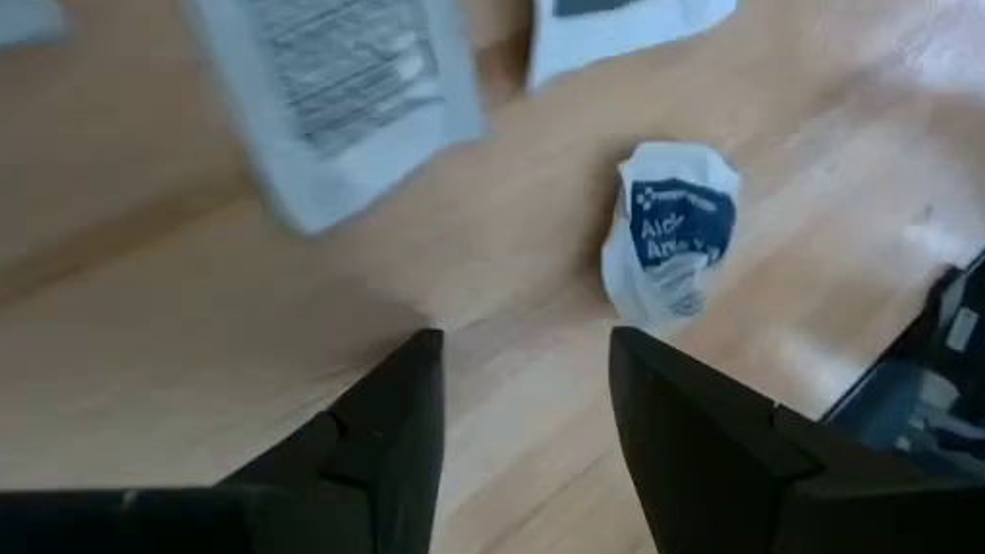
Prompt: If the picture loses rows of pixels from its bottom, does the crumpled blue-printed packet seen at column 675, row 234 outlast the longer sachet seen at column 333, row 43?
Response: No

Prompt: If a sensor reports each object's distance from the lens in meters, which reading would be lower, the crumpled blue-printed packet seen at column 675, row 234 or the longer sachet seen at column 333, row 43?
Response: The longer sachet

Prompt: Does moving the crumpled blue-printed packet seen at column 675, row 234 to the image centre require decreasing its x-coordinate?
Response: Yes

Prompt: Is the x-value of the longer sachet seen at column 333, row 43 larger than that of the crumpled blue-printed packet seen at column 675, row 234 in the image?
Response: No

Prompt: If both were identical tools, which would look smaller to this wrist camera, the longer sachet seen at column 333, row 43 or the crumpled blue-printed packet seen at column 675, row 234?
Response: The crumpled blue-printed packet

